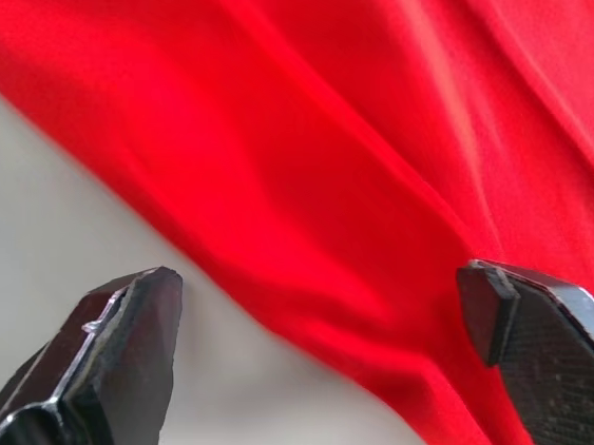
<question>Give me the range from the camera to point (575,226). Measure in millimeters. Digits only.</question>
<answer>126</answer>
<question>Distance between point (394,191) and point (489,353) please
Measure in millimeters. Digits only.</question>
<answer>43</answer>
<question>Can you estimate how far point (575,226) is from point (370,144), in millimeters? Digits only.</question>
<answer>73</answer>
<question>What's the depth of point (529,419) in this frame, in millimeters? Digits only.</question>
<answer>79</answer>
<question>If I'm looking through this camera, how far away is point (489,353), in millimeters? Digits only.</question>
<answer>89</answer>
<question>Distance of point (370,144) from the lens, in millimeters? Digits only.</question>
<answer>102</answer>
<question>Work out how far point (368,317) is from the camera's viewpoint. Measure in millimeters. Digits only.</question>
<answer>106</answer>
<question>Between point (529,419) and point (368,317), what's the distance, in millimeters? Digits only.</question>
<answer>40</answer>
